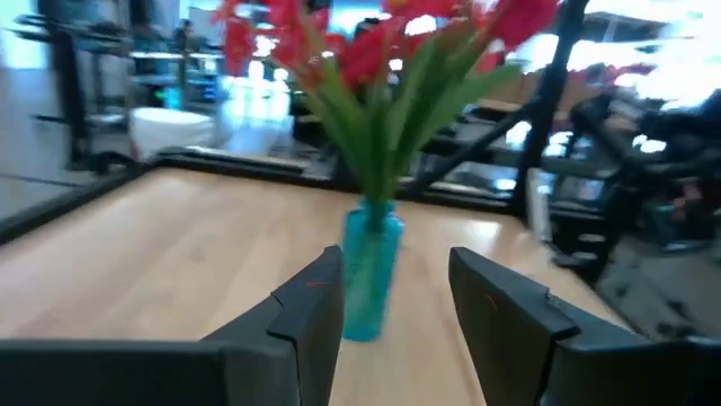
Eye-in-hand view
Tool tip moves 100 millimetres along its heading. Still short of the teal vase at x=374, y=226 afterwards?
Yes.
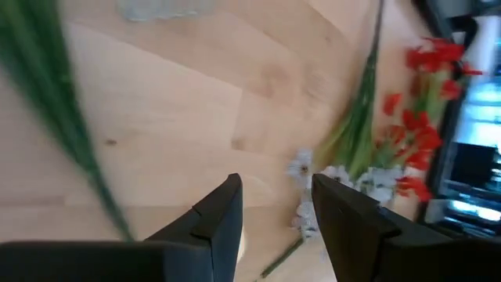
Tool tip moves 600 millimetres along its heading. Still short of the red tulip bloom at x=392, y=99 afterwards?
No.
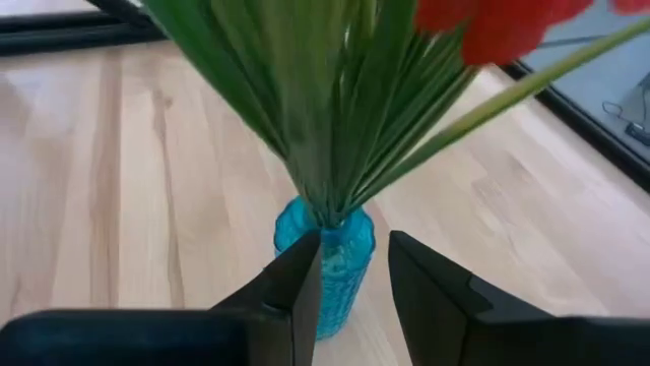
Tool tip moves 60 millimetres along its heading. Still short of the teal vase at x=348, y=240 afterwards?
No.
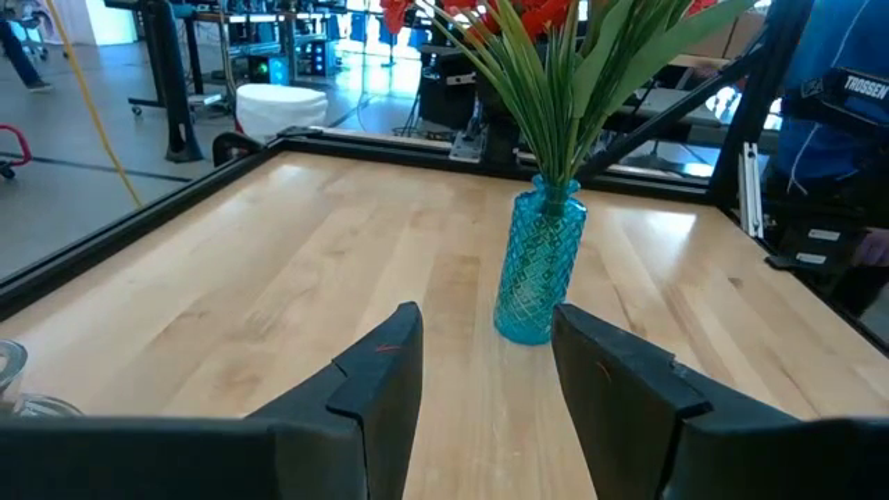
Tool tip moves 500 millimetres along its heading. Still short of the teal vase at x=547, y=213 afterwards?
No.
